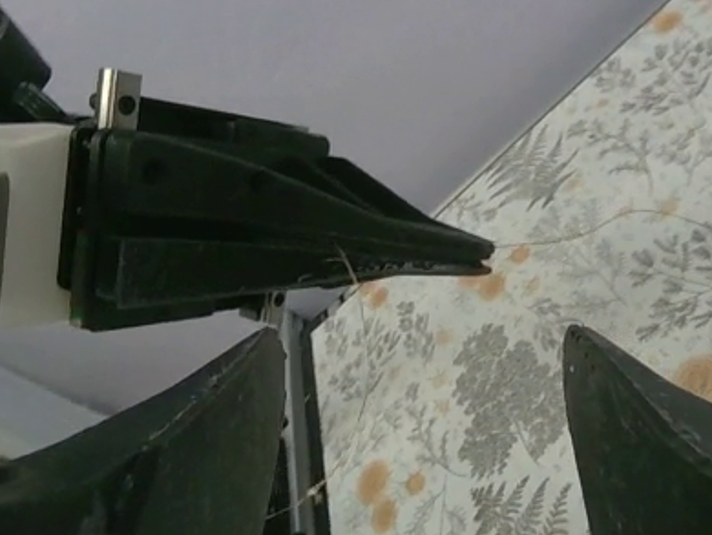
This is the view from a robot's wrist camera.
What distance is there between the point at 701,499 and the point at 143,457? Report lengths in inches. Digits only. 2.4
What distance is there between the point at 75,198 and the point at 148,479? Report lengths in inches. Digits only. 6.2
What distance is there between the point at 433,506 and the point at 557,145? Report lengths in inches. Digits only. 14.3
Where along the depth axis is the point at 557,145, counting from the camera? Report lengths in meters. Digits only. 0.690
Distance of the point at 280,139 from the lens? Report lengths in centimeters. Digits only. 26.6
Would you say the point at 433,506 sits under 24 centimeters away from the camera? no
